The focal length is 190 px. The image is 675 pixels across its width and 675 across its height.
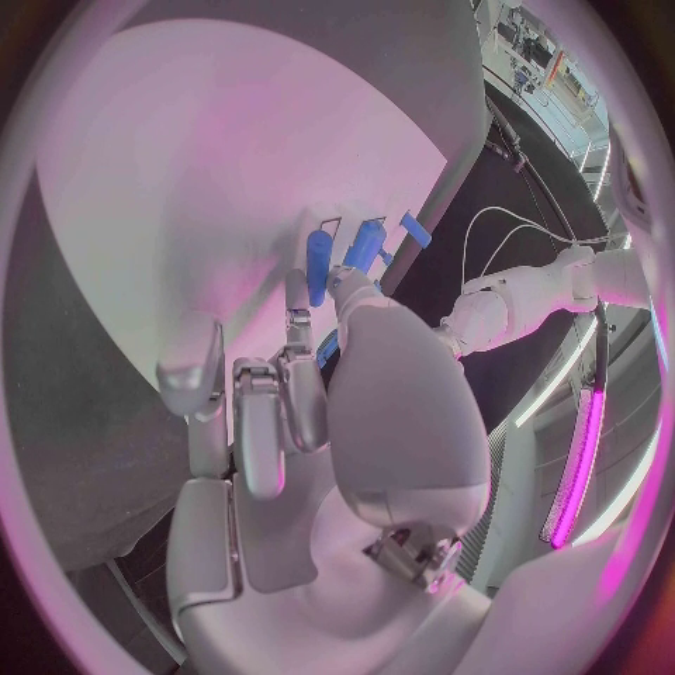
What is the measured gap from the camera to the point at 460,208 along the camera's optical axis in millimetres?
517

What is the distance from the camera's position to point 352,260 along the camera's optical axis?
0.14 m

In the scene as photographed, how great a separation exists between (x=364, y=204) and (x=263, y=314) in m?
0.11

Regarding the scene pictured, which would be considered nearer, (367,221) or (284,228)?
(284,228)

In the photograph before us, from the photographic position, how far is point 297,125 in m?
0.06

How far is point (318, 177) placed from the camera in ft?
0.30

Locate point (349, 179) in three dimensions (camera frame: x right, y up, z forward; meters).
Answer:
(0.013, 0.084, 0.109)

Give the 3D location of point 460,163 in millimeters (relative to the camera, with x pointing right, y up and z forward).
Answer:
(289, 308, 293)

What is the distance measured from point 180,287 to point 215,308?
0.03m

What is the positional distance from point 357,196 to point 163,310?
138 mm

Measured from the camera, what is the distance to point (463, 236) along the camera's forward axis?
1.787ft

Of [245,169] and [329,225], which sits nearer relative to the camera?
[245,169]

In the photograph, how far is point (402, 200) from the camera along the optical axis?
19.1 cm

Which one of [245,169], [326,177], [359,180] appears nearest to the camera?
[245,169]

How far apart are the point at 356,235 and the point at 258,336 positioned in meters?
0.10

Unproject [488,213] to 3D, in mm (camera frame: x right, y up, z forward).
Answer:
(537, 336, 454)

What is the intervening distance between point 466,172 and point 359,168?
573 millimetres

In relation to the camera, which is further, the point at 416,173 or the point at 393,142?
the point at 416,173

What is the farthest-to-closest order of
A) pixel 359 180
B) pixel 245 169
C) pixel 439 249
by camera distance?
pixel 439 249
pixel 359 180
pixel 245 169

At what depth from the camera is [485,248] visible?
0.50 meters

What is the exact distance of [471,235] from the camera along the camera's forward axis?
0.52 m

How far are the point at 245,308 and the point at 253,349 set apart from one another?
0.166 ft

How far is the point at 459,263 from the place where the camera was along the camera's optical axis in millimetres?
603
